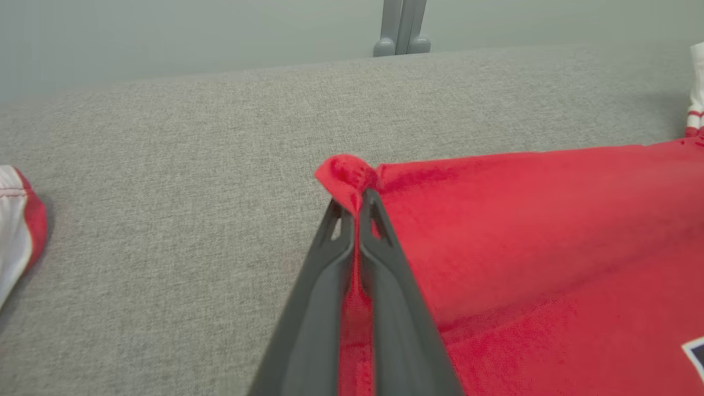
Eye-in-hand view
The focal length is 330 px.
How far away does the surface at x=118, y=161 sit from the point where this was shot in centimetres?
18.4 centimeters

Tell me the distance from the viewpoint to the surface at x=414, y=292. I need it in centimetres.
7.1 centimeters

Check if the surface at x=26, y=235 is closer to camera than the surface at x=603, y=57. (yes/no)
yes

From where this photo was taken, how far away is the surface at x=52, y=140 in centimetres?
19.8 centimeters

